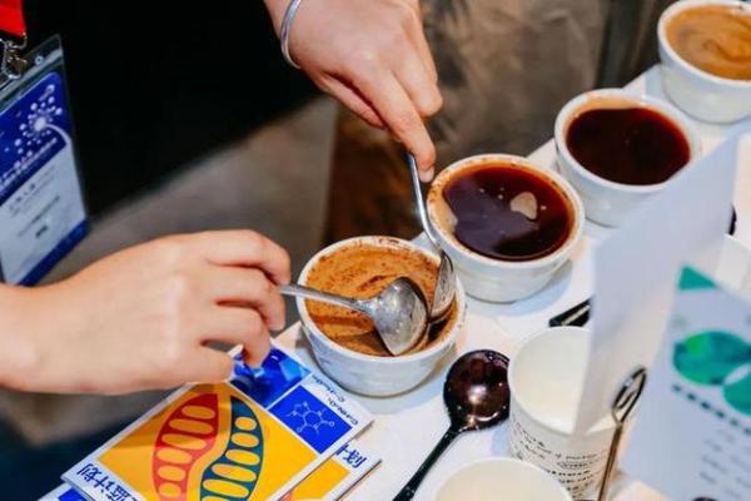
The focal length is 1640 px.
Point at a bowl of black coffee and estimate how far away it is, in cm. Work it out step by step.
Location: (505, 223)
Endpoints: (437, 177), (561, 264)
Span in the image = √((561 − 437)² + (264 − 177)²) = 151 px
Actual span ≈ 9.7 cm
Depth = focal length × actual span / span in the image = 1640 × 9.7 / 151 = 105.4 cm
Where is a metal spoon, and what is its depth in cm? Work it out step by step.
Location: (446, 262)
Endpoints: (411, 153), (447, 313)
Span in the image = √((447 − 411)² + (313 − 153)²) = 164 px
Actual span ≈ 9.9 cm
Depth = focal length × actual span / span in the image = 1640 × 9.9 / 164 = 99.0 cm
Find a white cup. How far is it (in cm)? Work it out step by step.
Location: (371, 365)
Endpoints: (312, 257), (412, 387)
Span in the image = √((412 − 312)² + (387 − 257)²) = 164 px
Actual span ≈ 9.6 cm
Depth = focal length × actual span / span in the image = 1640 × 9.6 / 164 = 96.0 cm
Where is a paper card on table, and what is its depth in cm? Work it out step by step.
Location: (651, 273)
Endpoints: (576, 428), (736, 135)
Span in the image = √((736 − 576)² + (428 − 135)²) = 334 px
Actual span ≈ 15.7 cm
Depth = focal length × actual span / span in the image = 1640 × 15.7 / 334 = 77.1 cm
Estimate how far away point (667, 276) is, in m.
0.777
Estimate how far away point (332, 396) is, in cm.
97.0
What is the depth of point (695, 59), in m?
1.168
